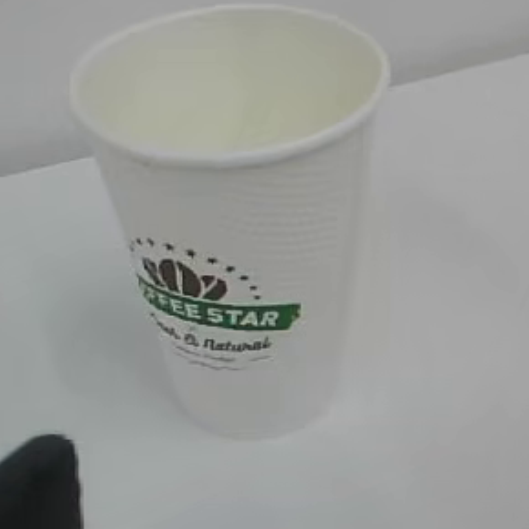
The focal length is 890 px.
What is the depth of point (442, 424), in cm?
29.4
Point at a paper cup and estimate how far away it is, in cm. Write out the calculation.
Pixel: (225, 115)
Endpoints: (177, 395), (242, 6)
Apparent size = √((242 − 177)² + (395 − 6)²) = 394 px
Physical size ≈ 12.5 cm
Depth = focal length × physical size ÷ apparent size = 890 × 12.5 ÷ 394 = 28.2 cm
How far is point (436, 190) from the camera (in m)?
0.405
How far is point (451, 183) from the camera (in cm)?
41.0
